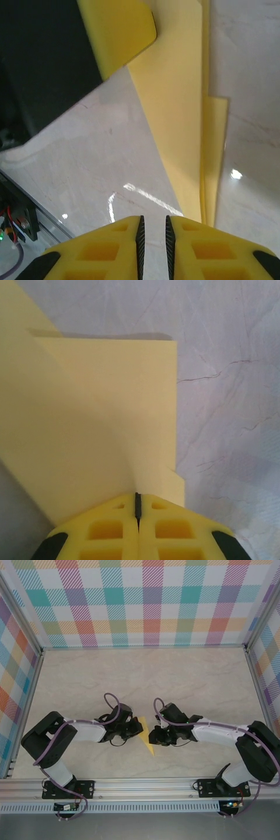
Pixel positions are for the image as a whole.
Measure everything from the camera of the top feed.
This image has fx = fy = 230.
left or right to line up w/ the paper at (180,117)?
Relative to the end effector, the paper at (180,117) falls on the right.

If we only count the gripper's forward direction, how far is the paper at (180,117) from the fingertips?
The approach depth from the fingertips to the paper at (180,117) is about 4.3 cm.

